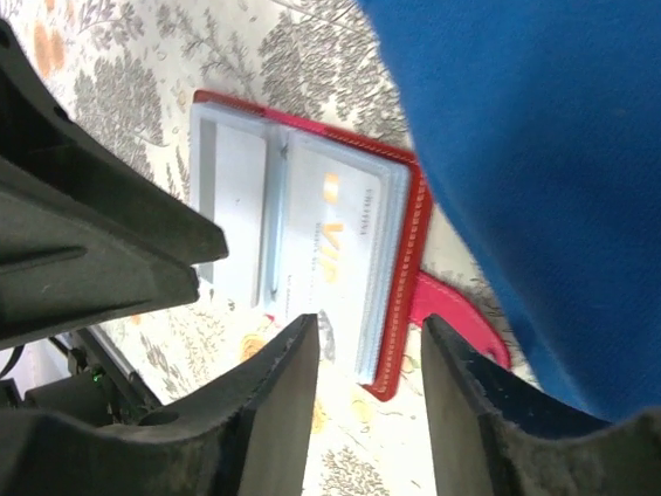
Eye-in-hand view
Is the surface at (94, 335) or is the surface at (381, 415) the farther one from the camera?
the surface at (94, 335)
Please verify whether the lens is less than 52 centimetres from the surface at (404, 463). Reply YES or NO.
YES
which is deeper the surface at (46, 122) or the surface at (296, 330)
the surface at (46, 122)
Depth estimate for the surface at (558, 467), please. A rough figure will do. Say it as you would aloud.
four centimetres
